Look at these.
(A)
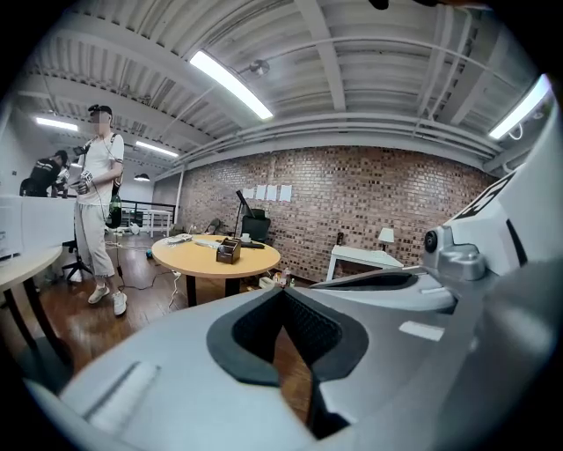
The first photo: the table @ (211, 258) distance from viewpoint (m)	0.8
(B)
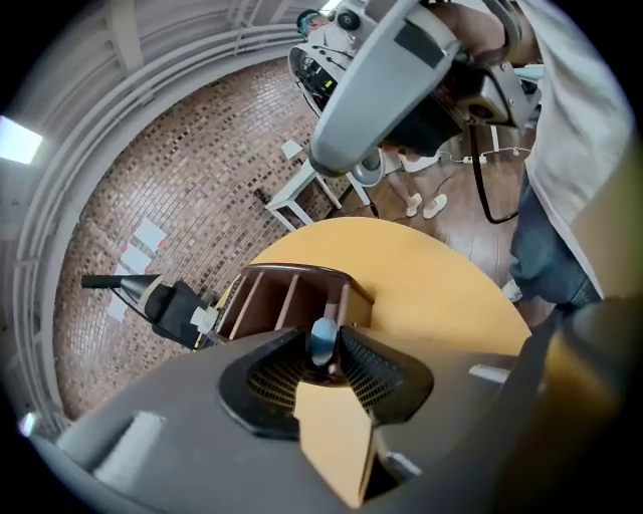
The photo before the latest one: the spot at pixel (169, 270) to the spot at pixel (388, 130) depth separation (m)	0.3
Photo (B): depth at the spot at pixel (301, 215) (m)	1.3
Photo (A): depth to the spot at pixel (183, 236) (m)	1.0
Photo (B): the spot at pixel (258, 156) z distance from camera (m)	1.5
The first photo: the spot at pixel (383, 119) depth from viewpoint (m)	1.5
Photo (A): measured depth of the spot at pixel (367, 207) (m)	1.8
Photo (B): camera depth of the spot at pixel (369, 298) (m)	0.2
